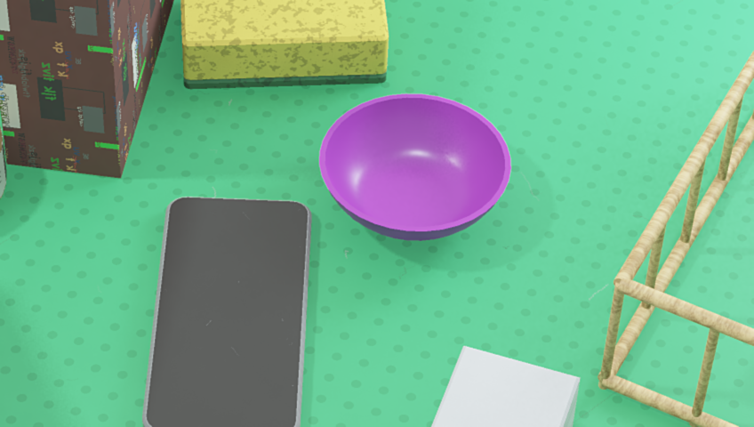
How much distance lies between the bowl at (414,165) and pixel (752,111), point to point? (in meters)
It's about 0.191 meters.
How much is the distance from pixel (104,203) to pixel (84,254)? (in meters)
Looks like 0.037 meters.
how far pixel (544,390) from pixel (248,201)
(in meters)
About 0.209 meters.
If I'm looking through this camera, how far away is pixel (752,111)? (in meters)
Around 1.254 meters.
Please tell me the depth of pixel (636,64) as seen from the camera. (in meters)
I'd estimate 1.276 meters.
Please verify whether the lens is less than 0.6 meters from the bowl at (414,165). Reply YES or NO.
NO
